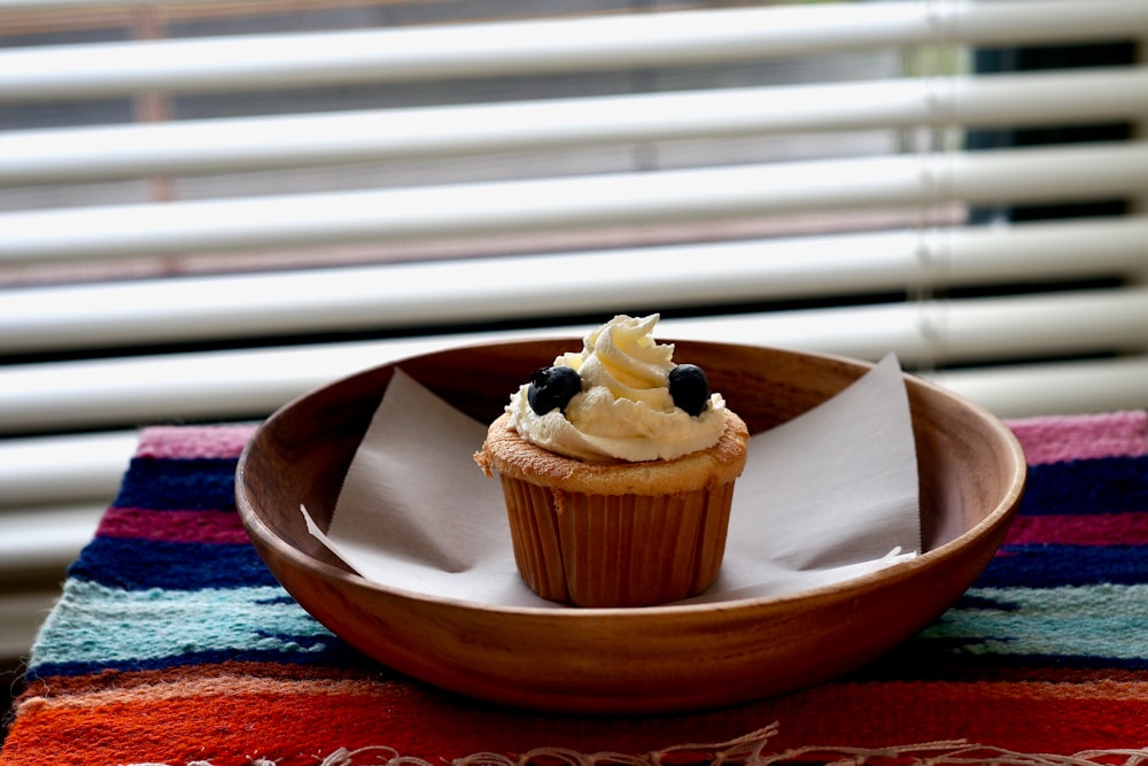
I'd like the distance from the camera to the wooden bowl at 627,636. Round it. Around 18 inches
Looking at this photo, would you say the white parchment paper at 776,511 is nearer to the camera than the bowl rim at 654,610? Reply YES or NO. NO
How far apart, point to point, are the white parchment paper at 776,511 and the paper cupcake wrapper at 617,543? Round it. Around 3 inches
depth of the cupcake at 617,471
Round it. Around 21 inches
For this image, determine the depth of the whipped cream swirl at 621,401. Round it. Around 21 inches
